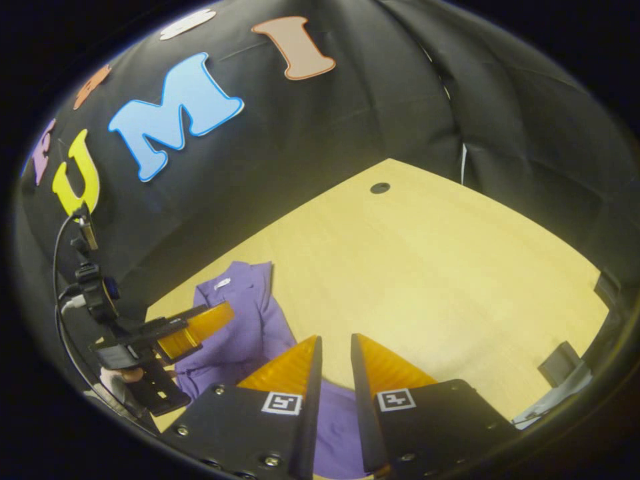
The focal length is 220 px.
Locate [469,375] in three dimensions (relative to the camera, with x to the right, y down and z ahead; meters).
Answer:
(0.169, 0.177, 0.151)

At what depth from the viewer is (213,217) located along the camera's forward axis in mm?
597

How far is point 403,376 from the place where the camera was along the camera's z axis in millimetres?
83

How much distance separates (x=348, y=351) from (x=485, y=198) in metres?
0.420

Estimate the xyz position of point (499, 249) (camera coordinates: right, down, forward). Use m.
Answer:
(0.284, 0.014, 0.252)

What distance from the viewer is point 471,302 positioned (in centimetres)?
22.3

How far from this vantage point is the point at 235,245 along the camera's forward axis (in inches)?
26.82

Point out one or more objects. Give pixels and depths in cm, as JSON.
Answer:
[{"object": "bare tabletop", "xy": [451, 266], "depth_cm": 28.1}, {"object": "shirt", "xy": [252, 327], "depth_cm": 32.2}]

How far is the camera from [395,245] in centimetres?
37.3

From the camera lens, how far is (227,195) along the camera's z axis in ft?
1.879

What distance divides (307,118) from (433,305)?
582mm

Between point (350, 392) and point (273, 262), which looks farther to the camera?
point (273, 262)

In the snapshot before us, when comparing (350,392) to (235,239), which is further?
(235,239)

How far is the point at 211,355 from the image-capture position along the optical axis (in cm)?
30.2

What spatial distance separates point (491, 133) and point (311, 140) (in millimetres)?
547

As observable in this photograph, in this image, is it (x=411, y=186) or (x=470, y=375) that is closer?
(x=470, y=375)

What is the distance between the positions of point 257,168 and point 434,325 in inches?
22.89

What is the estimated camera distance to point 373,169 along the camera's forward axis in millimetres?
652
